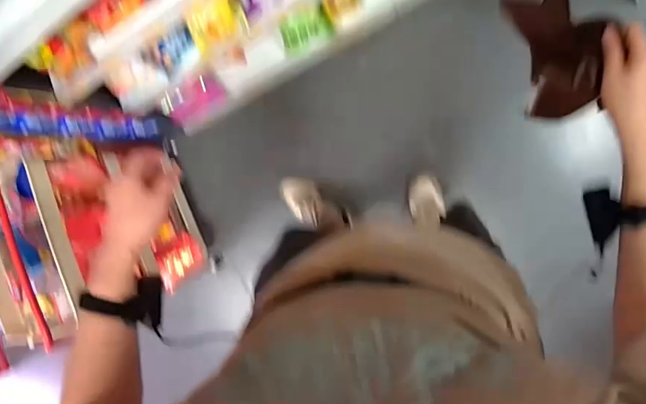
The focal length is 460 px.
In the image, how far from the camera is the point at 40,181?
821mm

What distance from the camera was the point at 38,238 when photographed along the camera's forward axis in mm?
824

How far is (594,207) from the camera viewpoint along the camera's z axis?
440mm

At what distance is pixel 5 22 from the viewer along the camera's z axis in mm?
565

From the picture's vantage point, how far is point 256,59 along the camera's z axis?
52.18 inches

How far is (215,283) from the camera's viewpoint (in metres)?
1.58

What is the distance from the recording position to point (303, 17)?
1.19 metres

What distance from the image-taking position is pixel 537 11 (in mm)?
596

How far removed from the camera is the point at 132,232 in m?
0.47
